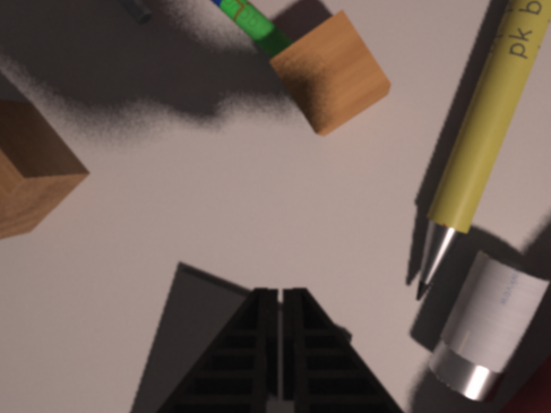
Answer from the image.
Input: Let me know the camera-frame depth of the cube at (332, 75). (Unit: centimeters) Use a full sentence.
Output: The z-distance from the camera to the cube at (332, 75) is 16.8 cm.
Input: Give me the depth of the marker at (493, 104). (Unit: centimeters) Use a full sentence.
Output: The distance between the lens and the marker at (493, 104) is 17.3 cm.
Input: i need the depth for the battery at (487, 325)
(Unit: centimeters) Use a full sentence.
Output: In camera coordinates, the battery at (487, 325) has a depth of 17.3 cm.
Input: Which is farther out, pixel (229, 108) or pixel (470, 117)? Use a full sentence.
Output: Of the two, pixel (229, 108) and pixel (470, 117), the farther is pixel (229, 108).
